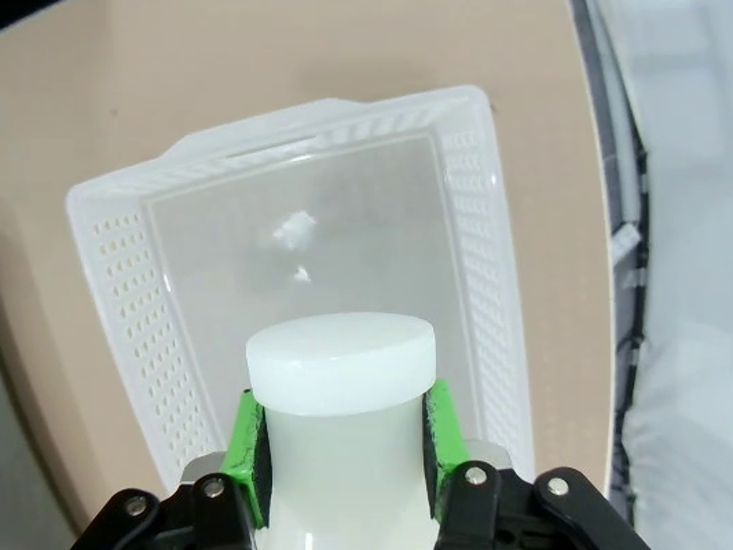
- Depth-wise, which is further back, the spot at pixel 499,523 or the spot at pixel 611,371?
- The spot at pixel 611,371 sits farther back.
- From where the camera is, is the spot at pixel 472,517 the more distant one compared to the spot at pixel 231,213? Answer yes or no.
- No
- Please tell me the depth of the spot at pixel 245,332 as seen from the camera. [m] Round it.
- Around 0.32 m.
